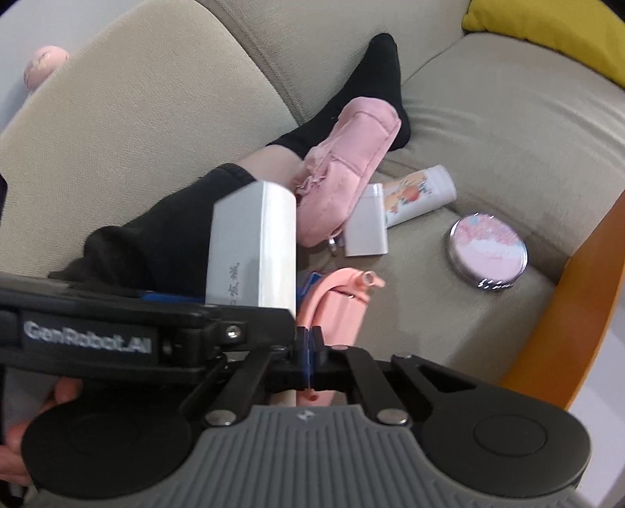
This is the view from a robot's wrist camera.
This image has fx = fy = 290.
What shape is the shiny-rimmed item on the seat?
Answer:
It is round, like a disc.
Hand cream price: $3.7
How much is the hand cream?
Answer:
$3.7
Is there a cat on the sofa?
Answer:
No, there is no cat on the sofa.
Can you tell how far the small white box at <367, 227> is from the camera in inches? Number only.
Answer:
8.2
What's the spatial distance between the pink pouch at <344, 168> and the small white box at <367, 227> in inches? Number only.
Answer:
2.0
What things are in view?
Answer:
Sofa, pink pouch, printed tube, round compact, white box, yellow cushion, gripper
